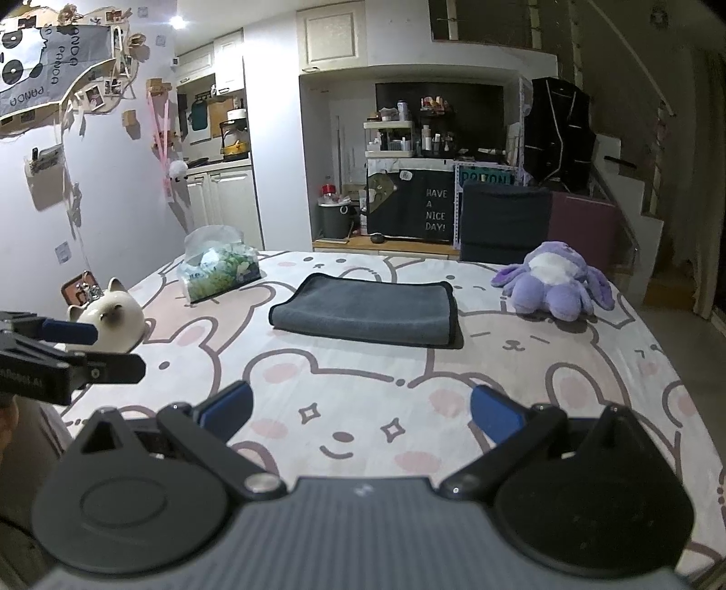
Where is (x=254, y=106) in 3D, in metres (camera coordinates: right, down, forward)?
(-0.786, -1.462, 2.048)

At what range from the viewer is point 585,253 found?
171.6 cm

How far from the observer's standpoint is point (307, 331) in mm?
540

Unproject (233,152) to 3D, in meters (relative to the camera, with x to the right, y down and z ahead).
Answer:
(-1.019, -1.228, 2.329)

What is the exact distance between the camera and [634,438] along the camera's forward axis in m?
0.061

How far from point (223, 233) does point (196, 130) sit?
115.07 inches

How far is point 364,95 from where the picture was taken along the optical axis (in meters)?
2.250

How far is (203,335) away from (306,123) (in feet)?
6.787

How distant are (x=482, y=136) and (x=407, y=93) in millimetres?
647

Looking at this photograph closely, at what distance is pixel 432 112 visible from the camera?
6.327 feet

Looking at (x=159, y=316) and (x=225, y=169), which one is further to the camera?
(x=225, y=169)

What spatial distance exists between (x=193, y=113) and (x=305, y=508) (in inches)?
144.62

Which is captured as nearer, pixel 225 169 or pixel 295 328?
pixel 295 328

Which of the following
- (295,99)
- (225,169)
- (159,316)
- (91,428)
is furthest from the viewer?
(225,169)

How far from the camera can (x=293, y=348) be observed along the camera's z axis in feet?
1.684

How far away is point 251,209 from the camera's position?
2.509m

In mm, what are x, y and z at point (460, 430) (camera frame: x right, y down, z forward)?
(112, 141, 360)

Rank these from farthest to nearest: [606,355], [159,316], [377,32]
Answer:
1. [377,32]
2. [159,316]
3. [606,355]

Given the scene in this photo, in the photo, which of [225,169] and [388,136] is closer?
[388,136]

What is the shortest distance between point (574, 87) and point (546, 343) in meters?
1.945

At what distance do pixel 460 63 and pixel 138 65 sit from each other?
5.673 ft

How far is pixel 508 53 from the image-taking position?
1.458m

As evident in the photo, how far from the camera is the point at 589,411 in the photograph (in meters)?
0.351
